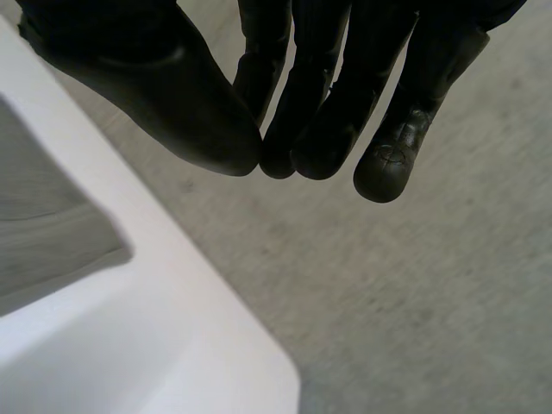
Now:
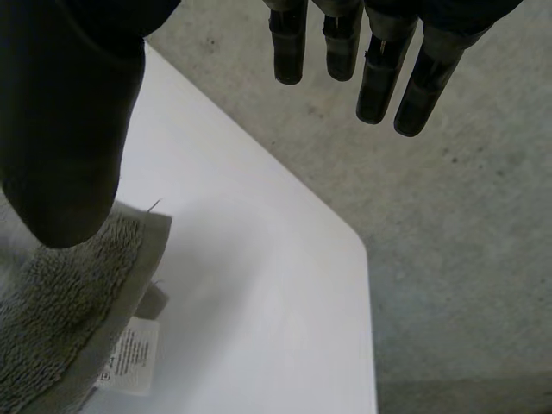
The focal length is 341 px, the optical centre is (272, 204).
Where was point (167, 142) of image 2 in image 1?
[137, 272]
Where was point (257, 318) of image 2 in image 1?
out of view
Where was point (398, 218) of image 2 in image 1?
[331, 353]
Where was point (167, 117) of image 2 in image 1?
[142, 247]
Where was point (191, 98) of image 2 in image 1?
[165, 228]
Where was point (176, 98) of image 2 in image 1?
[152, 228]
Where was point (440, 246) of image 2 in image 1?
[366, 384]
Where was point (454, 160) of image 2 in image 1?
[380, 309]
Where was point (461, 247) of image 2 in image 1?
[383, 386]
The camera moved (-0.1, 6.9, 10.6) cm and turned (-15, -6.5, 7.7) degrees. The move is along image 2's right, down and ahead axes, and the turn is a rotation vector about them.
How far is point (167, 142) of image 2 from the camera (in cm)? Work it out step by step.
Same point in image 1: (137, 272)
Lens distortion: small
Corrected for the turn = (137, 272) rotated by (15, 6.5, -7.7) degrees = (186, 195)
Shift in y = 195 - 142 = 53 px
Pixels from centre = 195 - 204 = -9 px
Depth = (focal length * move down - pixels from centre * move ahead) / shift = (341 * 6.9 - (-9) * 10.6) / 53 = (2352.9 - (-95.4)) / 53 = 2448.3 / 53 = 46.2 cm
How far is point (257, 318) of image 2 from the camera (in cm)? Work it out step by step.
Same point in image 1: out of view, so can't triangulate
Estimated depth: about 30.5 cm
